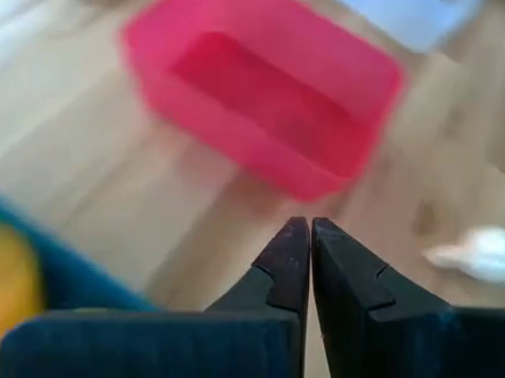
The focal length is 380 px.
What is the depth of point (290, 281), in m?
0.07
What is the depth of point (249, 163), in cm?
28.8
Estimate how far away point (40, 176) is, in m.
0.26
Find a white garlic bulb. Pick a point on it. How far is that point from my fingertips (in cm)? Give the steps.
Where the fingertips would meet: pixel (312, 237), depth ≈ 11.0 cm
White garlic bulb: pixel (486, 256), depth ≈ 27.7 cm
Forward = object depth − fingertip depth = 27.7 − 11.0 = 16.7 cm
Right of the fingertips ≈ 14.4 cm
Down from the fingertips ≈ 4.3 cm
Distance = √(forward² + right² + down²) = √(16.7² + 14.4² + 4.3²) = 22.5 cm
